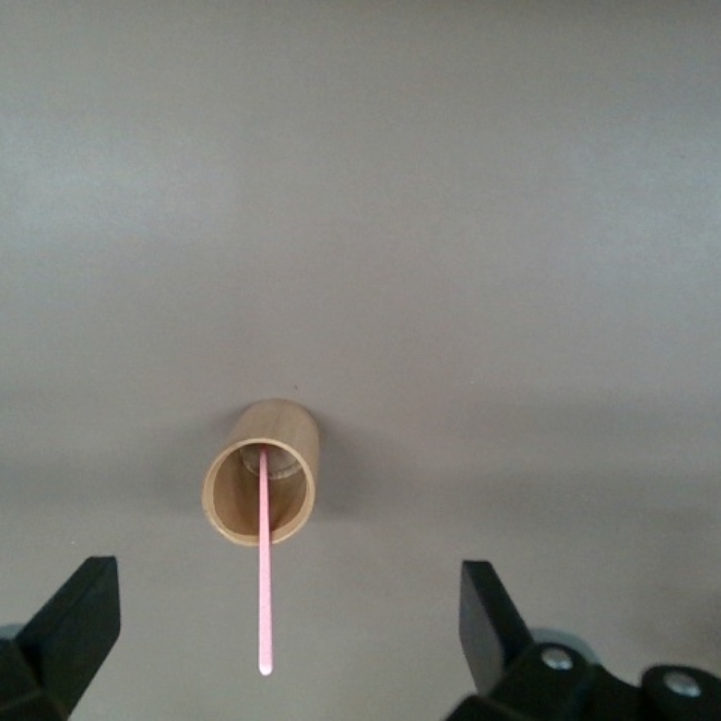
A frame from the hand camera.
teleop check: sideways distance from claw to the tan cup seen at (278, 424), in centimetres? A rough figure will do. Left 3 cm
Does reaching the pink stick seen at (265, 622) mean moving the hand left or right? Left
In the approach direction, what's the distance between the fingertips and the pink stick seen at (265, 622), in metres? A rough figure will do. About 0.18 m
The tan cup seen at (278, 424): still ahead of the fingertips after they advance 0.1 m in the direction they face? Yes
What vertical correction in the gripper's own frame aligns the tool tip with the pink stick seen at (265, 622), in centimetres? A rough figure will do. Down 12 cm
